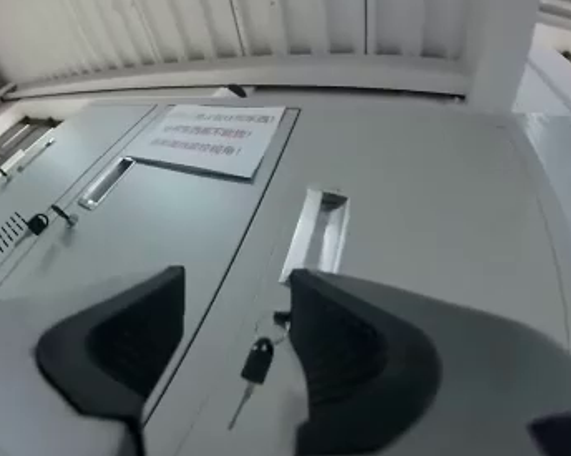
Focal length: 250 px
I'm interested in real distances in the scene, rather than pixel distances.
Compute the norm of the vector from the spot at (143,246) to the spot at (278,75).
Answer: 1277 millimetres.
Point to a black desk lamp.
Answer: Not in the image.
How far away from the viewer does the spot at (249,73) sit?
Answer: 1210 millimetres.
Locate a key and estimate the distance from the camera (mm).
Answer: (258,362), 179 millimetres
